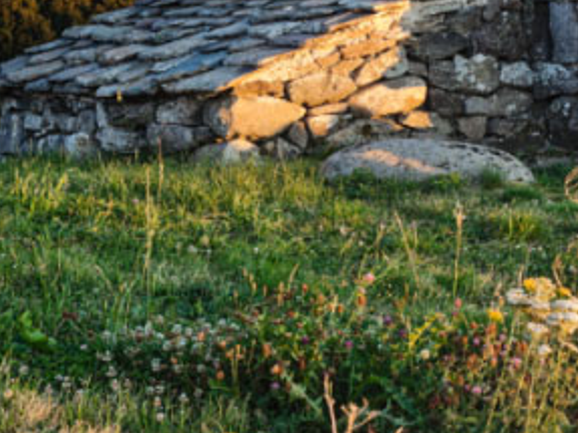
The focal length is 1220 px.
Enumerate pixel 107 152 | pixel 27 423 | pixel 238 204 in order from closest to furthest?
pixel 27 423, pixel 238 204, pixel 107 152

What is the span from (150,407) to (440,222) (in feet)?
11.0

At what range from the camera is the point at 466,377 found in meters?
3.63

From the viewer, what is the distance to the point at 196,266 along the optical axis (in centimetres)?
565

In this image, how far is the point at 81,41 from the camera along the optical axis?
41.5 ft

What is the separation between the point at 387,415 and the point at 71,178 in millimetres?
4676

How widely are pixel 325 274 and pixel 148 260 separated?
71cm

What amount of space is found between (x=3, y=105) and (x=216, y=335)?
8.70m

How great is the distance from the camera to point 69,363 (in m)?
4.30

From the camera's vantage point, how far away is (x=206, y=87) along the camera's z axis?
9.85 m

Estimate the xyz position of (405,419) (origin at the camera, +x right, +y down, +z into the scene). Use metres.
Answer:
(0.35, 0.59, 3.66)

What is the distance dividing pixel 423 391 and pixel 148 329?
1095 mm

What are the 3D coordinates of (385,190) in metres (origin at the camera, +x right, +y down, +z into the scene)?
(0.65, -0.17, 8.20)

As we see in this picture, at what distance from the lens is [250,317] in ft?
14.6

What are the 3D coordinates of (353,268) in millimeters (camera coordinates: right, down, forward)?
(310, 235, 5664)

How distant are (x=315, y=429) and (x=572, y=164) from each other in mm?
6581

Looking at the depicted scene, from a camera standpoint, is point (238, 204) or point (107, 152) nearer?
point (238, 204)

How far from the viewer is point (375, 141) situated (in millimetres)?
9420

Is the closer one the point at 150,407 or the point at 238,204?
the point at 150,407

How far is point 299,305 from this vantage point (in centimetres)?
465

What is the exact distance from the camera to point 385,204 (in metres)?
7.61

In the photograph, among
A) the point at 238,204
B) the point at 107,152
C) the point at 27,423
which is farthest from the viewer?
the point at 107,152
